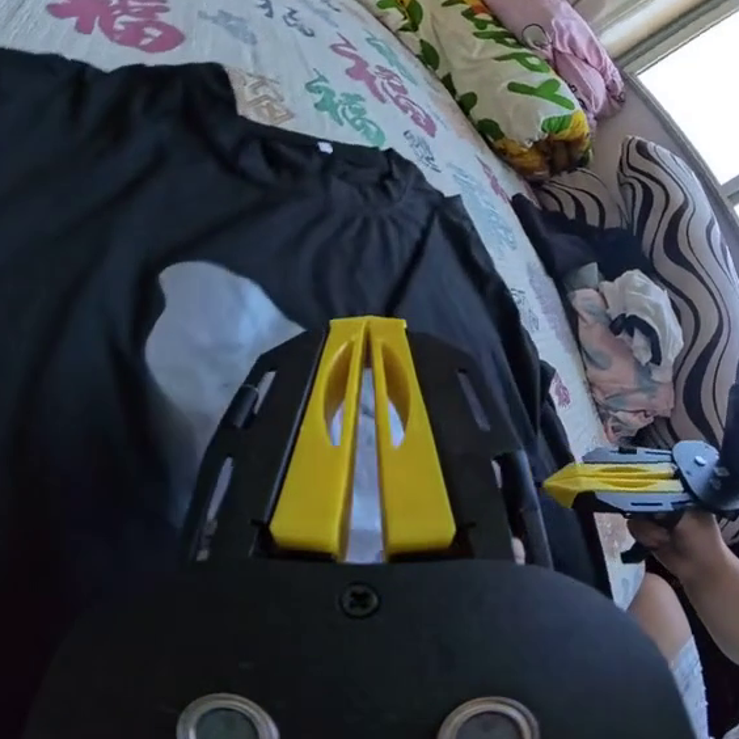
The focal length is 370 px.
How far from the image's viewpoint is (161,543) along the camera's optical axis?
0.113 m

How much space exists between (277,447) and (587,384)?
564 millimetres

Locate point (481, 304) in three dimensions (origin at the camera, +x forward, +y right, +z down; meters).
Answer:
(0.316, 0.100, -0.056)

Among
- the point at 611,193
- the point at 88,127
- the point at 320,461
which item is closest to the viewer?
the point at 320,461

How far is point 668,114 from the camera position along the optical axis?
78.4cm

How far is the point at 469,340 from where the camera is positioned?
0.280 m

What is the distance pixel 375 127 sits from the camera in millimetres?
323

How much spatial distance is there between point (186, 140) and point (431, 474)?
204 mm

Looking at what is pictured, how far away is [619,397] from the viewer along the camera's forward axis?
20.29 inches

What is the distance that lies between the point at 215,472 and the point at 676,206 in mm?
939

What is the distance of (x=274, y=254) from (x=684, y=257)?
31.05 inches

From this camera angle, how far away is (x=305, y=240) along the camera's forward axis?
204 mm

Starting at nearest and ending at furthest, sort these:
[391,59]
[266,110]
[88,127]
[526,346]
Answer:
[88,127], [266,110], [526,346], [391,59]

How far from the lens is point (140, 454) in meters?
0.118

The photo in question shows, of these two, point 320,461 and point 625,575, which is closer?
point 320,461

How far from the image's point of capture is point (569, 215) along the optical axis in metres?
0.784

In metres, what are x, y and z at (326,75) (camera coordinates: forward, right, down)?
(0.306, -0.046, -0.307)

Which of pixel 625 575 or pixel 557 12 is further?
pixel 557 12

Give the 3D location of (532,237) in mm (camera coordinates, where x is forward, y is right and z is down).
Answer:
(582, 290, -224)

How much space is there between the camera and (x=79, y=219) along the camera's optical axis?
119mm

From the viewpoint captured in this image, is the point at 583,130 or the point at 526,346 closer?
the point at 526,346

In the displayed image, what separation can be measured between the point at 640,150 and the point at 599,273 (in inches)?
17.52

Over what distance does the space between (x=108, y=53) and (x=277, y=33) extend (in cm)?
22.5
